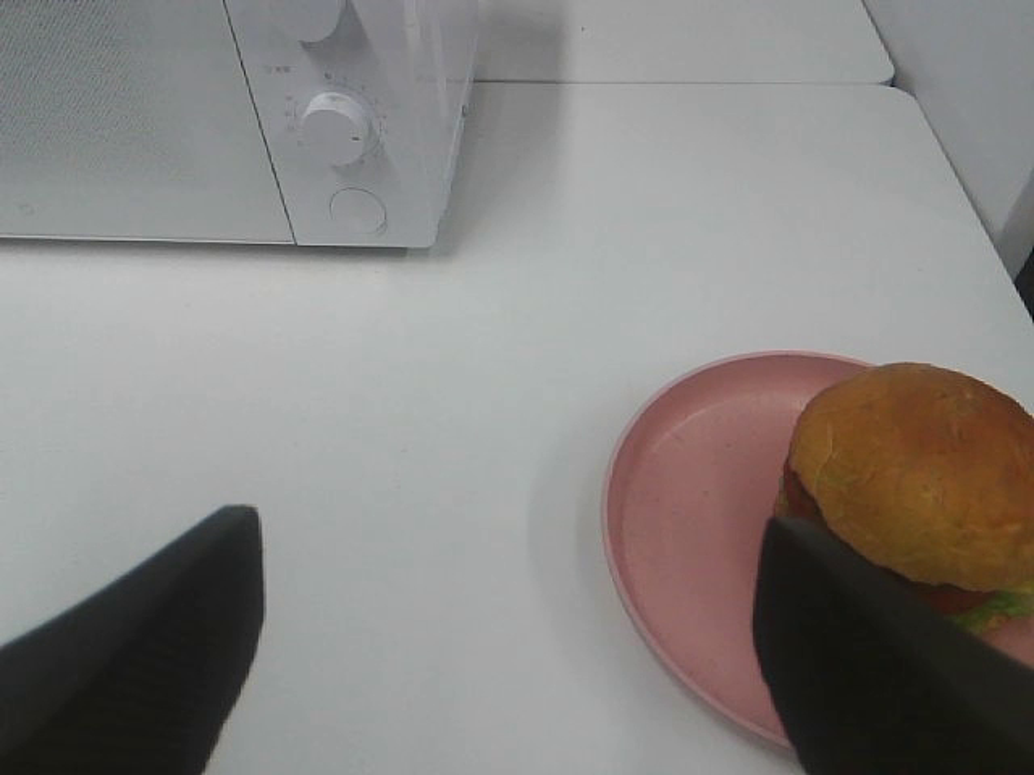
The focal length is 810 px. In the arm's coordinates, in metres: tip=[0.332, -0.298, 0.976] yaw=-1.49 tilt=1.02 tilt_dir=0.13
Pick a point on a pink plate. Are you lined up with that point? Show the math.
Pink plate: pixel (695, 515)
Going straight down, the gripper lands: below the picture
Error right in the picture ≈ 0.073 m
Error up in the picture ≈ 0.126 m
Picture right, in the arm's axes = (cos(yaw), sin(yaw)) = (cos(-1.49), sin(-1.49)) = (0.081, -0.997)
Picture up, in the arm's axes = (-sin(yaw), cos(yaw)) = (0.997, 0.081)
Move = error right * picture right + error up * picture up = 0.073 * (0.081, -0.997) + 0.126 * (0.997, 0.081) = (0.132, -0.063) m
Goal = tip + move = (0.332, -0.298) + (0.132, -0.063) = (0.464, -0.361) m
Length of the move = sqrt(0.132^2 + (-0.063)^2) = 0.146 m
Lined up (within 0.02 m)? 0.146 >= 0.02, so no
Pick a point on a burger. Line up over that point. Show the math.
Burger: pixel (923, 470)
Going straight down, the gripper lands: below the picture
Error right in the picture ≈ 0.133 m
Error up in the picture ≈ 0.090 m
Picture right, in the arm's axes = (cos(yaw), sin(yaw)) = (cos(-1.49), sin(-1.49)) = (0.081, -0.997)
Picture up, in the arm's axes = (-sin(yaw), cos(yaw)) = (0.997, 0.081)
Move = error right * picture right + error up * picture up = 0.133 * (0.081, -0.997) + 0.090 * (0.997, 0.081) = (0.101, -0.125) m
Goal = tip + move = (0.332, -0.298) + (0.101, -0.125) = (0.433, -0.423) m
Length of the move = sqrt(0.101^2 + (-0.125)^2) = 0.161 m
Already lined up (within 0.02 m)? 0.161 >= 0.02, so no
